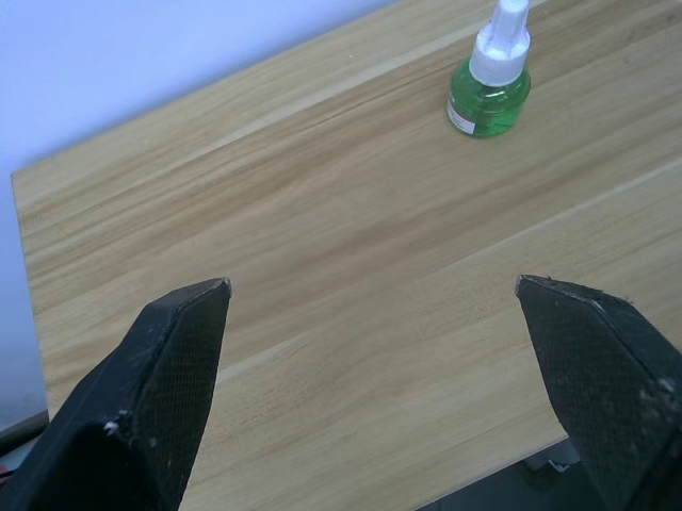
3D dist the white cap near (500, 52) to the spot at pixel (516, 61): 0.4 inches
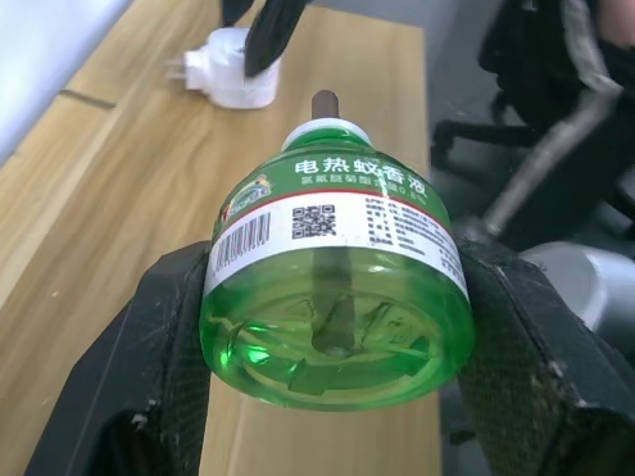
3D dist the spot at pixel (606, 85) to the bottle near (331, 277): 39.4 inches
